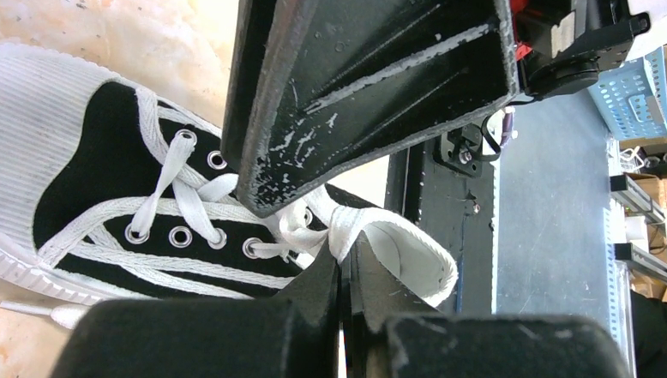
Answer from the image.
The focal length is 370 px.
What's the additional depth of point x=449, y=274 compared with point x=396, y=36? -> Approximately 11.0 centimeters
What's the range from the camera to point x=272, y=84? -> Approximately 8.3 centimeters
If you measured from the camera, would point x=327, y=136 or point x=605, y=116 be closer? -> Point x=327, y=136
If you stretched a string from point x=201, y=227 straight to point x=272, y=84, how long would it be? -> Approximately 8.6 centimeters
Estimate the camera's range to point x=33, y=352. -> Approximately 15.9 centimeters
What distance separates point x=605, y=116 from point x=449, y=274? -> Approximately 65.8 centimeters
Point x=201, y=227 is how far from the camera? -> Approximately 15.0 centimeters
